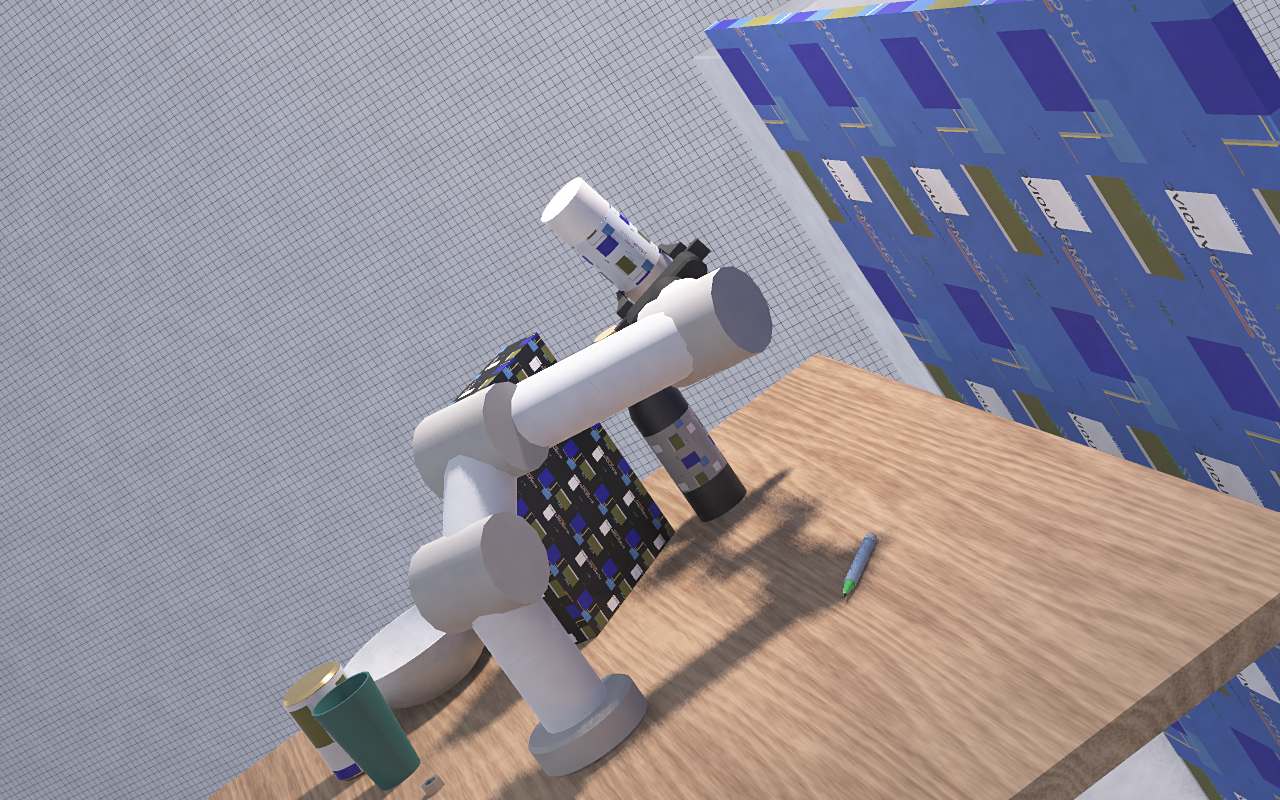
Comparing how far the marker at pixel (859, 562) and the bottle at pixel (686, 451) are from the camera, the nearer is the marker.
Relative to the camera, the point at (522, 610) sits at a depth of 7.7 feet.
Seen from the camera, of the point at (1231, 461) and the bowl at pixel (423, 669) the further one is the bowl at pixel (423, 669).
